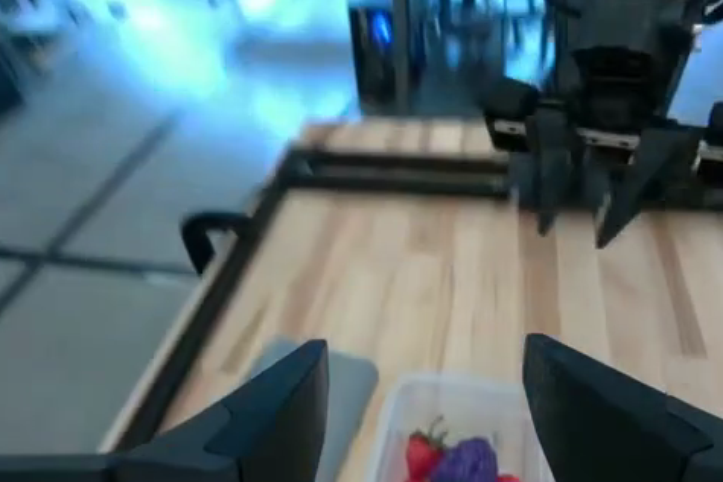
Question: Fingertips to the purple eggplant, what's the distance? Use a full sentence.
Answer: The distance from the fingertips to the purple eggplant is 276 mm.

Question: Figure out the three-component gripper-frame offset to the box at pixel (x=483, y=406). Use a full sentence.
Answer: The displacement from the fingertips to the box at pixel (x=483, y=406) in the end-effector frame is 83 mm right, 207 mm down and 277 mm forward.

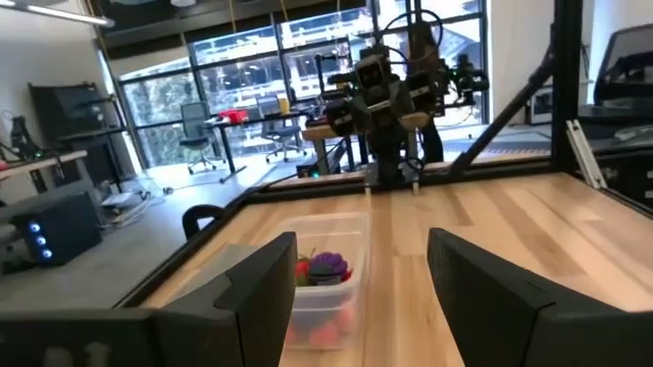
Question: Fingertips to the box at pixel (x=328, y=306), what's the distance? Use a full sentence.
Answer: The distance from the fingertips to the box at pixel (x=328, y=306) is 208 mm.

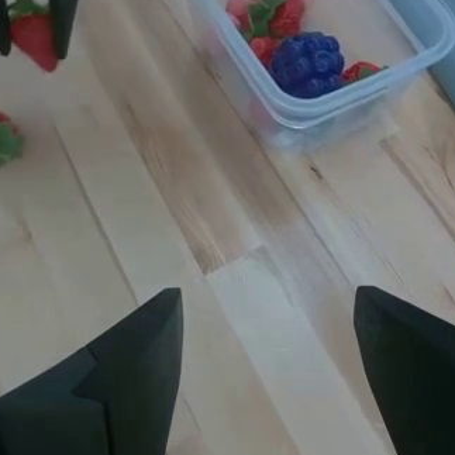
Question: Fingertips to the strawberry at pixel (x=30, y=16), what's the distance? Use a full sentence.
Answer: The distance from the fingertips to the strawberry at pixel (x=30, y=16) is 263 mm.

